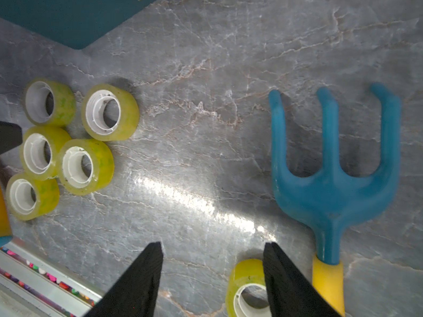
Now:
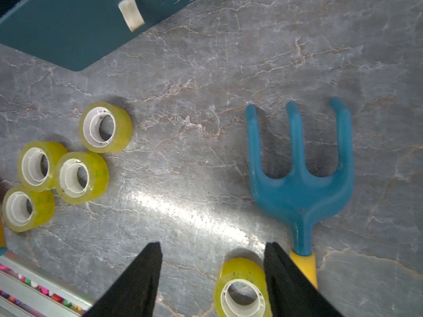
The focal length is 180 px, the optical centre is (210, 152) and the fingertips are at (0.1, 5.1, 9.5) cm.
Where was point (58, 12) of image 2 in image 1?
out of view
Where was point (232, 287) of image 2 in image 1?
[246, 289]
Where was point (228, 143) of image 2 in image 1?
[246, 134]
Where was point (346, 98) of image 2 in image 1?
[391, 83]
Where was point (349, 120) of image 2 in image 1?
[398, 112]
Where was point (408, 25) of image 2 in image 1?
out of view
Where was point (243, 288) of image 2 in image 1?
[257, 291]
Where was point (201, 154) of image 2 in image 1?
[215, 146]
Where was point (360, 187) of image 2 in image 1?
[400, 189]
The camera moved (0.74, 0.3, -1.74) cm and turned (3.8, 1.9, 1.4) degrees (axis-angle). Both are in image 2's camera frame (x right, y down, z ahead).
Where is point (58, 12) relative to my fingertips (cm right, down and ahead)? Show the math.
Match in image 1: out of view, so can't triangulate
Depth ~ 13.0 cm
Right of the camera ~ -11.0 cm
Down from the camera ~ -9.4 cm
Offset = (right, down, depth) - fingertips = (-11.0, -9.4, 13.0) - (0.1, 5.1, 9.5) = (-11.1, -14.5, 3.5) cm
Between the fingers? no
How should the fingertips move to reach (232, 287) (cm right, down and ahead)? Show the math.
Match in image 1: (246, 289)
Lens distortion: small
Corrected for the turn = (246, 289) rotated by (-3.8, -1.9, -1.4) degrees = (245, 307)
Disparity in y = 307 - 287 = 20 px
Pixels from centre = 307 - 152 = 155 px
Depth = (focal length * move down - pixels from centre * move ahead) / disparity = (180 * 0.3 - 155 * (-1.74)) / 20 = (54 - (-269.7)) / 20 = 323.7 / 20 = 16.2 cm
Right of the camera ~ 2.0 cm
Down from the camera ~ 11.3 cm
Offset = (right, down, depth) - fingertips = (2.0, 11.3, 16.2) - (0.1, 5.1, 9.5) = (1.9, 6.2, 6.7) cm
Between the fingers? no
